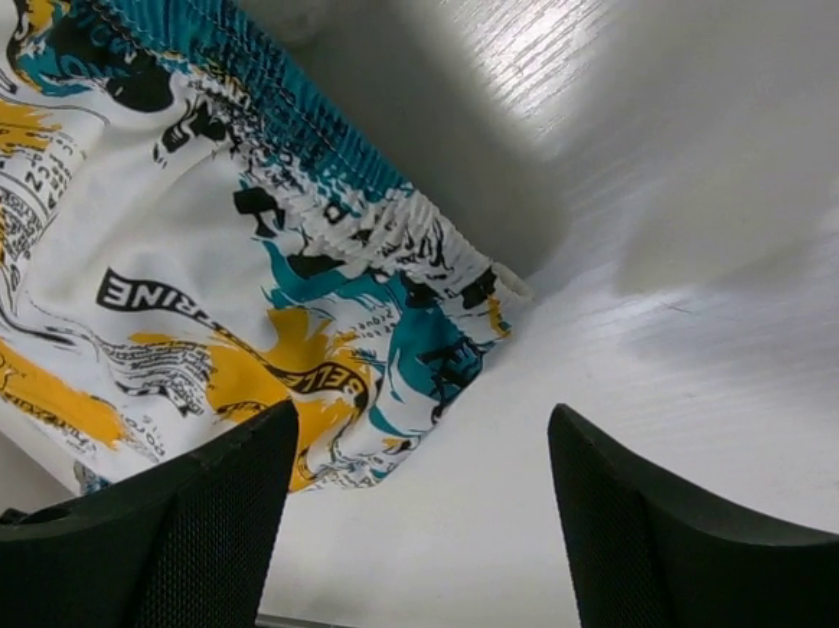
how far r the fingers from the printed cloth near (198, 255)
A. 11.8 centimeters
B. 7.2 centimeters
B
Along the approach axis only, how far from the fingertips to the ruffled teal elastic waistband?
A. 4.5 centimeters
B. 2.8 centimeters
A
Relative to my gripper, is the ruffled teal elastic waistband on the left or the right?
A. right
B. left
B
